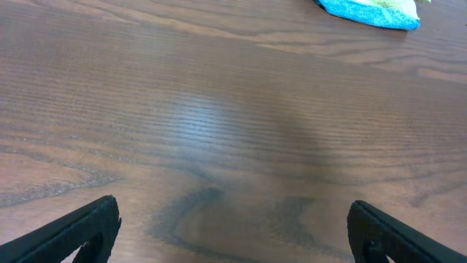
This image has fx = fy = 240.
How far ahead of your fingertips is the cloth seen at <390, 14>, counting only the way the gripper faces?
0.313 m in the pointing direction.
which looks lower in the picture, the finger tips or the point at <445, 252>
In the picture, the point at <445, 252> appears lower than the finger tips.
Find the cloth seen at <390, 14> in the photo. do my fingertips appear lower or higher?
The fingertips are lower in the photo.
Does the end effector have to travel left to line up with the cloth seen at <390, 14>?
no
